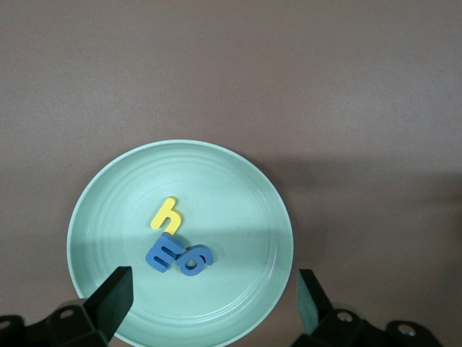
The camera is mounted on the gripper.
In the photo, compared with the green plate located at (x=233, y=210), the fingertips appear lower.
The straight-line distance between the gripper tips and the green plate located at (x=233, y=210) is 0.110 metres.
